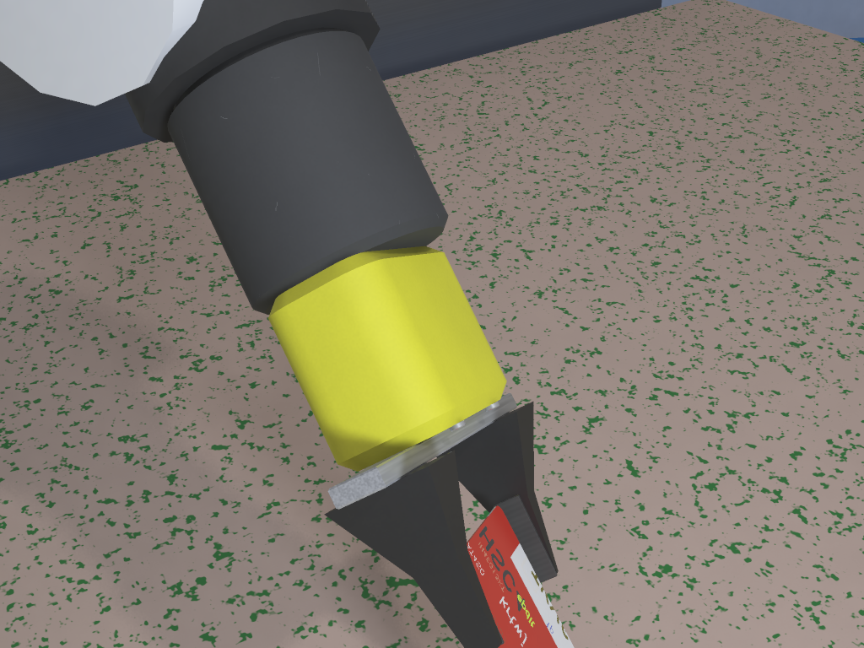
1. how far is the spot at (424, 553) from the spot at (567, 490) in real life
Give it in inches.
10.1
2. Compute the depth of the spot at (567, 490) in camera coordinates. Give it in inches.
21.9
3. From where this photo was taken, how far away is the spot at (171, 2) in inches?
12.2
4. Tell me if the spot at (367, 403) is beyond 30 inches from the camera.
No.
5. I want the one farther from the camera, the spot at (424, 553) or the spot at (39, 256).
spot at (39, 256)
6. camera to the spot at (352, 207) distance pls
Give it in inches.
12.7
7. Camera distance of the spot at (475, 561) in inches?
13.2
